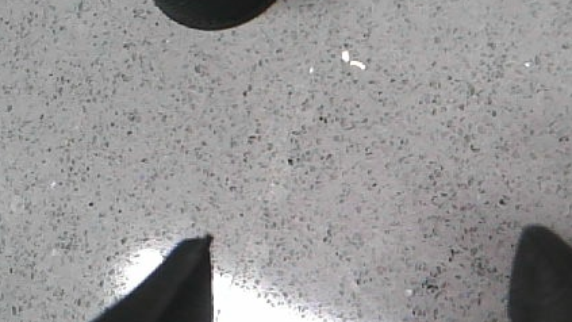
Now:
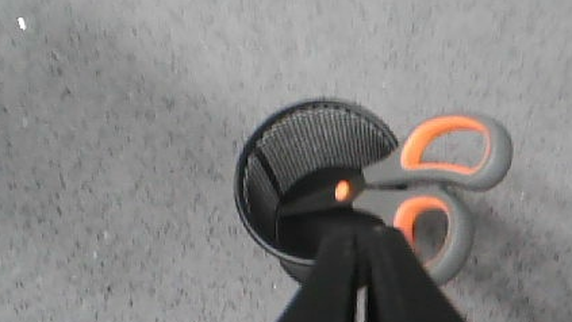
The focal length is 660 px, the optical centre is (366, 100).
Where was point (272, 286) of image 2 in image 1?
[162, 44]
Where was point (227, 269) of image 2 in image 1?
[107, 42]
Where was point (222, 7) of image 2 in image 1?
out of view
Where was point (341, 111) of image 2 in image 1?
out of view
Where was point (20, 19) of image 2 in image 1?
out of view
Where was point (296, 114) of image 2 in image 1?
out of view
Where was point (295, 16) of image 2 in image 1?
out of view
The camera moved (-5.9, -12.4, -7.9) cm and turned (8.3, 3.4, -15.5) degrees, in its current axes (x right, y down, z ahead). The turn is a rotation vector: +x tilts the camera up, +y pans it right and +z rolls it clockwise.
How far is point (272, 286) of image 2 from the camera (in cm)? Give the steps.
Same point in image 1: (162, 44)
Lens distortion: small
Without the rotation = (162, 44) rotated by (-8.3, -3.4, 15.5) degrees = (130, 80)
Parallax in y = 80 - 286 = -206 px
Pixels from centre = 80 - 100 = -20 px
Depth = (focal length · move down - pixels from centre · move ahead) / parallax = (660 · (-12.4) - (-20) · (-7.9)) / (-206) = (-8184 - 158) / (-206) = -8342 / (-206) = 40.5 cm
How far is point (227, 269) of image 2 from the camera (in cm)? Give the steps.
Same point in image 1: (107, 42)
Lens distortion: small
Without the rotation = (107, 42) rotated by (-8.3, -3.4, 15.5) degrees = (77, 63)
Parallax in y = 63 - 269 = -206 px
Pixels from centre = 63 - 100 = -37 px
Depth = (focal length · move down - pixels from centre · move ahead) / parallax = (660 · (-12.4) - (-37) · (-7.9)) / (-206) = (-8184 - 292.3) / (-206) = -8476.3 / (-206) = 41.1 cm
